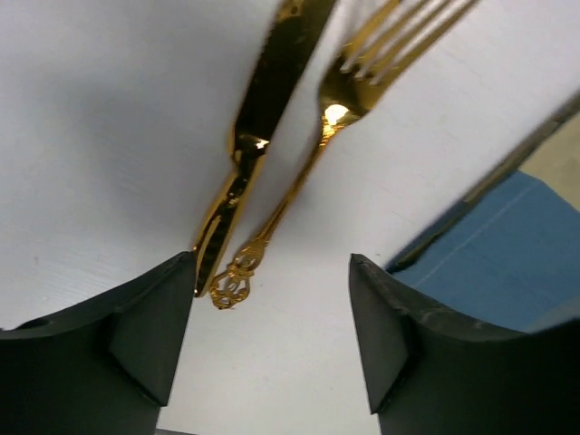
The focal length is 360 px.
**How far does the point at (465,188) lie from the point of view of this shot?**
About 187 millimetres

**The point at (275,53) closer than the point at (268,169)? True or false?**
True

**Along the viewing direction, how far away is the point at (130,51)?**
About 133 millimetres

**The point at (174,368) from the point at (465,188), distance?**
About 163 millimetres

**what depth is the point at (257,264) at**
About 211 millimetres

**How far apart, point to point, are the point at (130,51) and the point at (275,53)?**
About 55 millimetres

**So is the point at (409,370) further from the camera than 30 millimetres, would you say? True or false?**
True

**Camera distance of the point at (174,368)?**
About 120 millimetres

